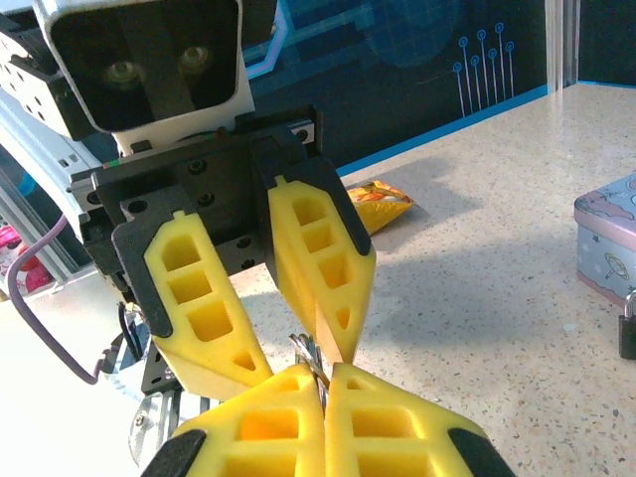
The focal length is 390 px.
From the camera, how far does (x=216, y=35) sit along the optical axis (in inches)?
3.76

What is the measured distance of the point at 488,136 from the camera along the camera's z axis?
0.638 meters

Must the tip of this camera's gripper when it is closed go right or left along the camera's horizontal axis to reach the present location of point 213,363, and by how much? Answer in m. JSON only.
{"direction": "left", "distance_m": 0.030}

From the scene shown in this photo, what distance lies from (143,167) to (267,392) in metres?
0.089

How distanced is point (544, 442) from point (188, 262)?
242 millimetres

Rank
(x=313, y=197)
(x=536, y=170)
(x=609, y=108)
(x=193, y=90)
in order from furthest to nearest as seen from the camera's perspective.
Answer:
1. (x=609, y=108)
2. (x=536, y=170)
3. (x=313, y=197)
4. (x=193, y=90)

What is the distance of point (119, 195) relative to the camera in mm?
128

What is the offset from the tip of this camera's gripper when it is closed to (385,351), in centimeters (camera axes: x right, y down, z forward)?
(5.5, 5.9, 24.2)

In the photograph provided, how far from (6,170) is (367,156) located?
611mm

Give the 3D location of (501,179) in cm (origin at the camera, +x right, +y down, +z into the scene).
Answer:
(24.1, -8.4, 51.3)

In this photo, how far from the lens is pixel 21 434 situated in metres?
0.393

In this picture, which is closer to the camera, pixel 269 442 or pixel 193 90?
pixel 269 442

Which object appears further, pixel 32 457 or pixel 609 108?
pixel 609 108

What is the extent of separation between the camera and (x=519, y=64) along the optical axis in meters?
0.751

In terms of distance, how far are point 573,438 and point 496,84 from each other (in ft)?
2.322

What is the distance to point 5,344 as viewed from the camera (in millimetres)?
567

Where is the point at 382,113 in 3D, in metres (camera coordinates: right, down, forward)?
(0.119, -0.244, 0.735)

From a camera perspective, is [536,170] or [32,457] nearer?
[32,457]

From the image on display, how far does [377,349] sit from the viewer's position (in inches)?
13.36

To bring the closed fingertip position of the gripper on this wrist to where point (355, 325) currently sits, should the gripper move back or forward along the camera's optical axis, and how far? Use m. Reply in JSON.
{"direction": "forward", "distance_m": 0.024}

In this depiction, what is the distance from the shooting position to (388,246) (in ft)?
1.524

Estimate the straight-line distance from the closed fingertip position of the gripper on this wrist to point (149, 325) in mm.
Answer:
50

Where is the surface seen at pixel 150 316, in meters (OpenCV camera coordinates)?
(-0.046, 0.020, 0.106)

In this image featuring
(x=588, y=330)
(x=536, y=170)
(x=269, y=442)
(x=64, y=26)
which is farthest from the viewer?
(x=536, y=170)

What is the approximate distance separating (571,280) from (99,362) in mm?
490

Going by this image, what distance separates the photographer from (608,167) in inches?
17.97

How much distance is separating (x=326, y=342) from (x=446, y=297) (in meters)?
0.275
